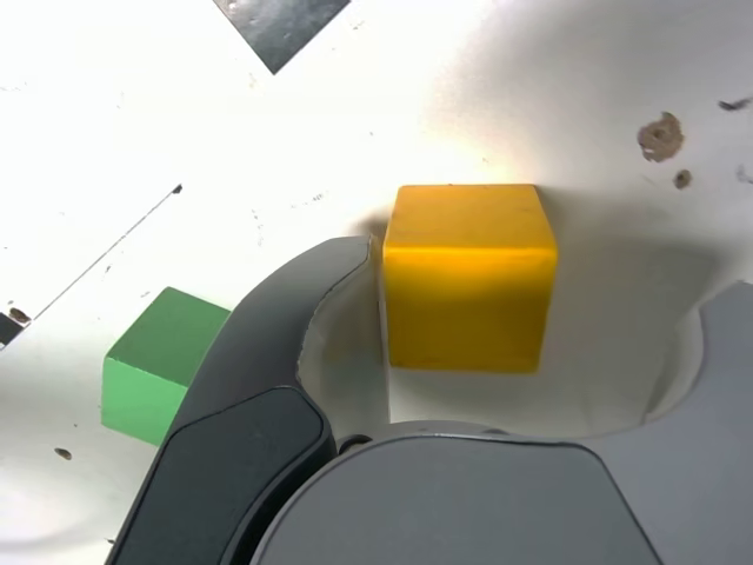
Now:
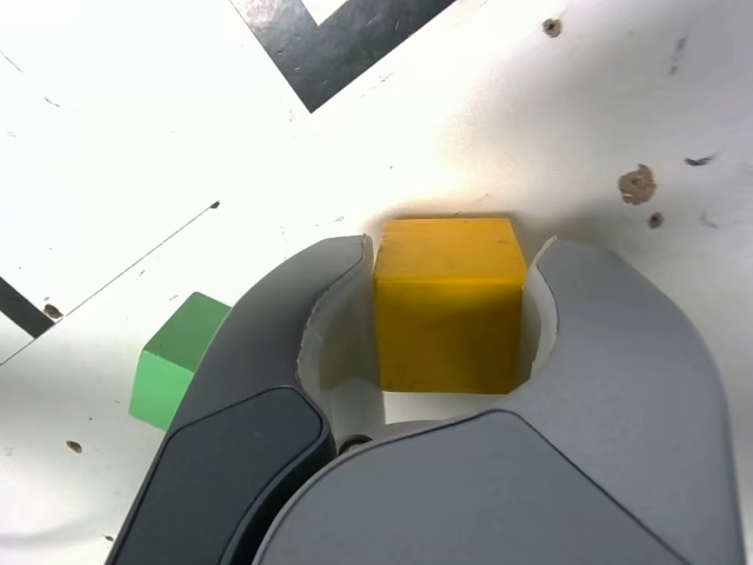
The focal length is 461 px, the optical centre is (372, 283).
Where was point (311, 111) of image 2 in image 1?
[274, 72]
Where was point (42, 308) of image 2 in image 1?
[8, 313]
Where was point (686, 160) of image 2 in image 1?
[720, 104]
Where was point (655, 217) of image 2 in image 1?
[682, 175]
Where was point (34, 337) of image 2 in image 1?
[5, 344]
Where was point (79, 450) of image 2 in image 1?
[69, 457]
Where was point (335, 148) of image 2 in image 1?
[306, 115]
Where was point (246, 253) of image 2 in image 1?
[218, 241]
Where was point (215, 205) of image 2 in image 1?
[178, 189]
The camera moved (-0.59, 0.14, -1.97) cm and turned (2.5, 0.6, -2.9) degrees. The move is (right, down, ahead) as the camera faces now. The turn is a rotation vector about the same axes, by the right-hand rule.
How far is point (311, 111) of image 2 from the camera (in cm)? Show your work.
In image 1: (274, 72)
Lens distortion: small
With the camera's turn undone = (274, 72) rotated by (-2.5, -0.6, 2.9) degrees = (281, 91)
Disparity in x = 281 - 311 = -30 px
Pixels from centre = 281 - 372 = -91 px
Depth = (focal length × move right - pixels from centre × move ahead) / disparity = (461 × (-0.59) - (-91) × (-1.97)) / (-30) = (-271.99 - 179.27) / (-30) = -451.26 / (-30) = 15.0 cm
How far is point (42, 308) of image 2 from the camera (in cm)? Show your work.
In image 1: (8, 313)
Lens distortion: small
With the camera's turn undone = (8, 313) rotated by (-2.5, -0.6, 2.9) degrees = (-3, 315)
Disparity in x = -3 - 42 = -45 px
Pixels from centre = -3 - 372 = -375 px
Depth = (focal length × move right - pixels from centre × move ahead) / disparity = (461 × (-0.59) - (-375) × (-1.97)) / (-45) = (-271.99 - 738.75) / (-45) = -1010.74 / (-45) = 22.5 cm
